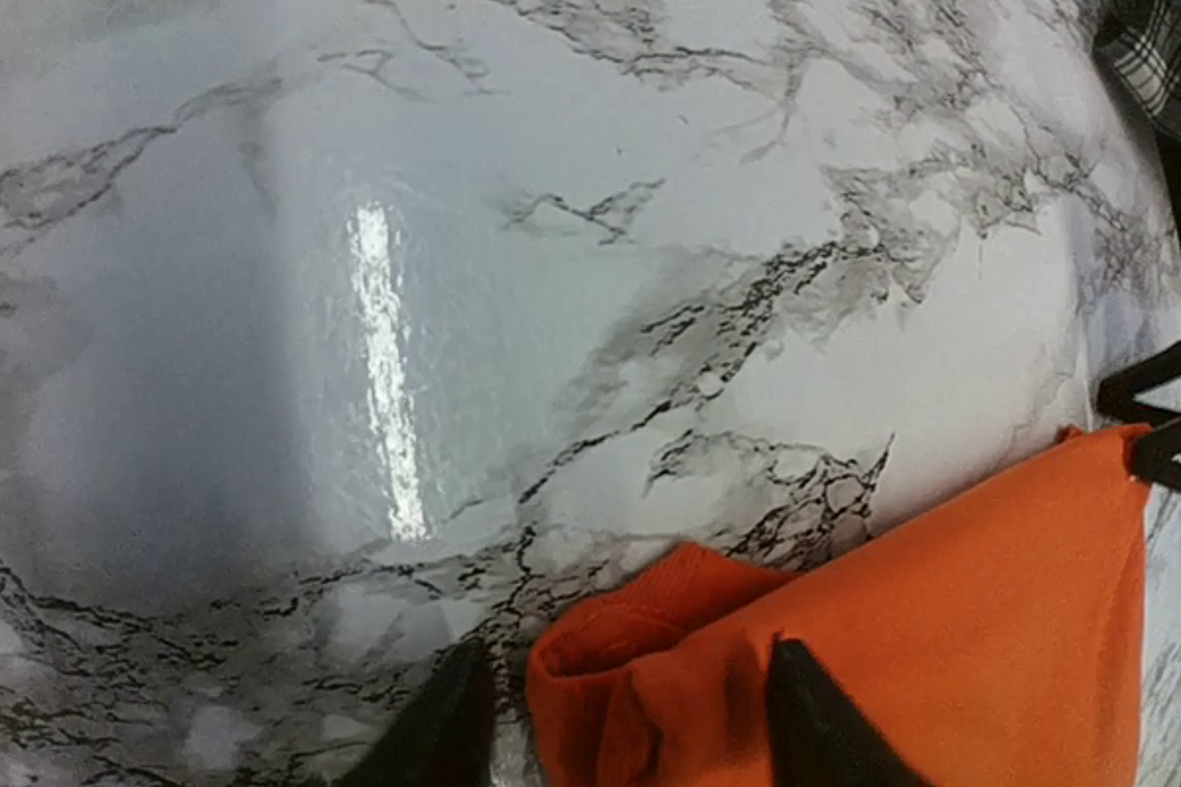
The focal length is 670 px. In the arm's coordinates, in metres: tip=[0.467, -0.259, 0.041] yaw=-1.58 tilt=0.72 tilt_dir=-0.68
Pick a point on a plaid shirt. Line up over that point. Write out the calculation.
Plaid shirt: at (1170, 38)
Spot straight below the gripper: (606, 658)
Error right in the image ≈ 0.316 m
Error up in the image ≈ 0.216 m
Image right, in the arm's axes = (cos(yaw), sin(yaw)) = (cos(-1.58), sin(-1.58)) = (-0.009, -1.000)
Image up, in the arm's axes = (-sin(yaw), cos(yaw)) = (1.000, -0.009)
Move = error right × image right + error up × image up = 0.316 × (-0.009, -1.000) + 0.216 × (1.000, -0.009) = (0.213, -0.318) m
New position = tip + move = (0.467, -0.259) + (0.213, -0.318) = (0.680, -0.577) m
Length of the move = √(0.213² + (-0.318)²) = 0.383 m
Lined up before the move (within 0.02 m)? 0.383 ≥ 0.02, so no
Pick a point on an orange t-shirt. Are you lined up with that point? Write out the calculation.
Orange t-shirt: at (980, 630)
Spot straight below the gripper: (606, 658)
Error right in the image ≈ 0.109 m
Error up in the image ≈ -0.022 m, ignoring height (the point only appears above the landing spot because of the viewpoint)
Image right, in the arm's axes = (cos(yaw), sin(yaw)) = (cos(-1.58), sin(-1.58)) = (-0.009, -1.000)
Image up, in the arm's axes = (-sin(yaw), cos(yaw)) = (1.000, -0.009)
Move = error right × image right + error up × image up = 0.109 × (-0.009, -1.000) + (-0.022) × (1.000, -0.009) = (-0.023, -0.109) m
New position = tip + move = (0.467, -0.259) + (-0.023, -0.109) = (0.444, -0.368) m
Length of the move = √((-0.023)² + (-0.109)²) = 0.111 m
Lined up (within 0.02 m)? 0.111 ≥ 0.02, so no
